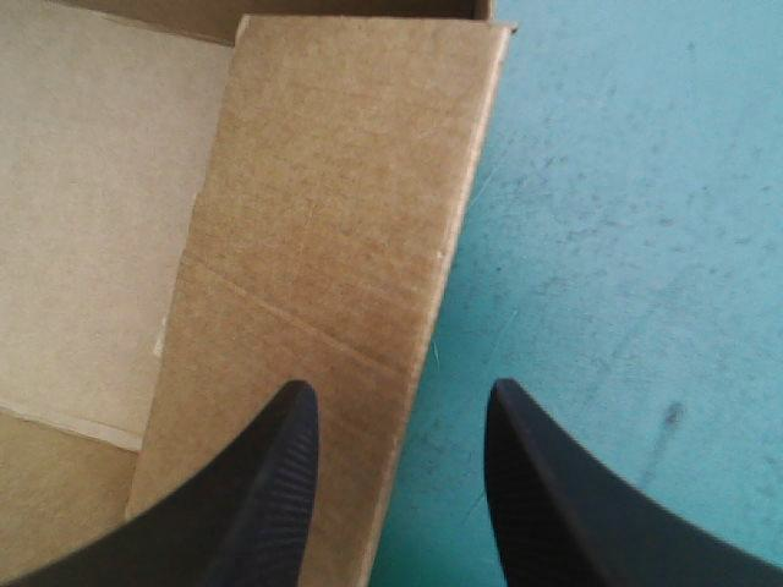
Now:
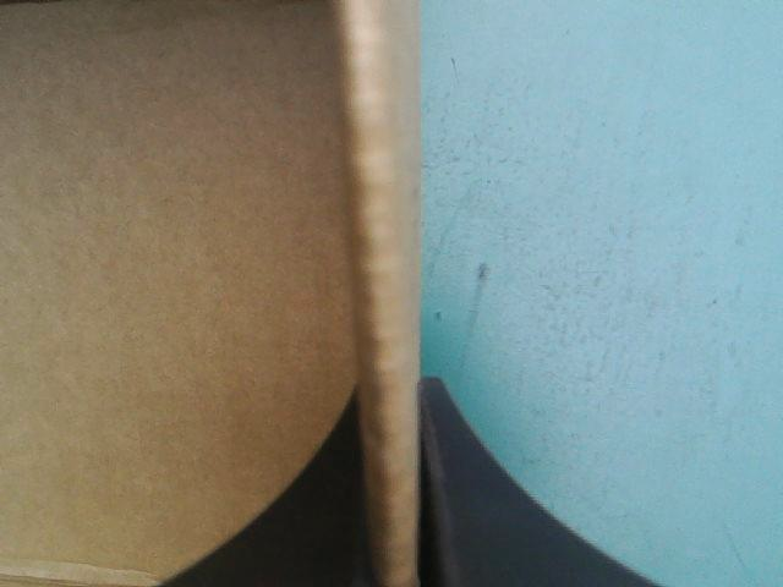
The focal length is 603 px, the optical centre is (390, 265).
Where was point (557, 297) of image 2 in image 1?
[782, 478]
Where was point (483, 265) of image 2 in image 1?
[677, 406]
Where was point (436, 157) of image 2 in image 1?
[633, 212]
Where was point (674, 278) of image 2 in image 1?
out of view
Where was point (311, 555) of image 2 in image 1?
on the gripper
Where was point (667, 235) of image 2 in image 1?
out of view
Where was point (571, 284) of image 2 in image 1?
out of view
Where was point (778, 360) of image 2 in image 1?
out of view
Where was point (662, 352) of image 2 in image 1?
out of view
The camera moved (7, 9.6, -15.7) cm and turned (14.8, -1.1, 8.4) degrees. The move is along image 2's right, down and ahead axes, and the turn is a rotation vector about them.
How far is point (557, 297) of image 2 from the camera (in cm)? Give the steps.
Match in image 1: (782, 478)
Lens distortion: small
Without the rotation = (782, 478) rotated by (-14.8, 1.1, -8.4) degrees = (893, 606)
Parallax in x = 893 - 557 = 336 px
Pixels from centre = 893 - 390 = 503 px
Depth = (focal length * move right - pixels from centre * move ahead) / parallax = (603 * 7 - 503 * (-15.7)) / 336 = (4221 - (-7897.1)) / 336 = 12118.1 / 336 = 36.1 cm
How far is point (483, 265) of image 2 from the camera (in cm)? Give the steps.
Match in image 1: (677, 406)
Lens distortion: small
Without the rotation = (677, 406) rotated by (-14.8, 1.1, -8.4) degrees = (750, 535)
Parallax in y = 535 - 265 = 270 px
Pixels from centre = 535 - 265 = 270 px
Depth = (focal length * move down - pixels from centre * move ahead) / parallax = (603 * 9.6 - 270 * (-15.7)) / 270 = (5788.8 - (-4239)) / 270 = 10027.8 / 270 = 37.1 cm
